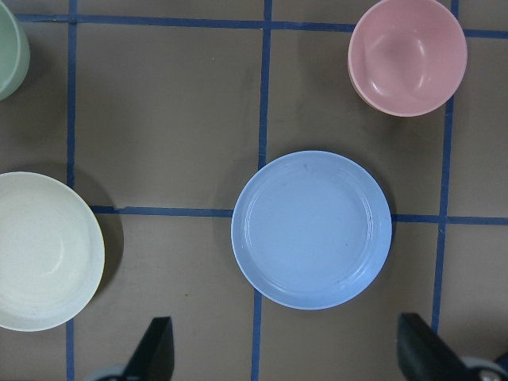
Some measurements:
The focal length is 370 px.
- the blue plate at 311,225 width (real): 202 mm
